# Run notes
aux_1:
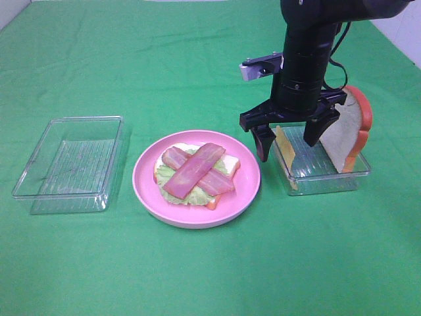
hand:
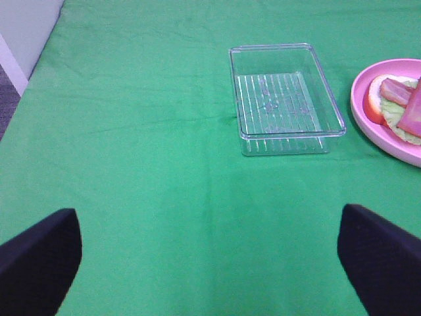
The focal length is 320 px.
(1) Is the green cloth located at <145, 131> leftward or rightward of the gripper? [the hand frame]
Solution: left
